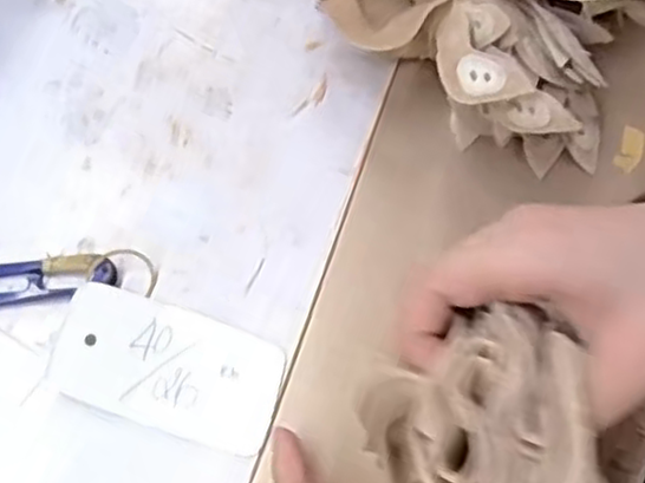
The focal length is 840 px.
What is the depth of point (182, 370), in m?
0.381
